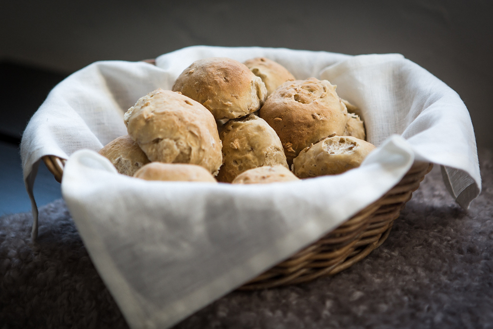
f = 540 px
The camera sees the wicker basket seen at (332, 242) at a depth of 354 mm.
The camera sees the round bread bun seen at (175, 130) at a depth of 389 mm.
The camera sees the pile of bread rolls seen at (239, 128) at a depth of 448 mm.
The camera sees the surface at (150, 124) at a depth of 391 mm.
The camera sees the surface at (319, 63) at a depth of 595 mm.
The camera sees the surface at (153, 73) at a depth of 544 mm.
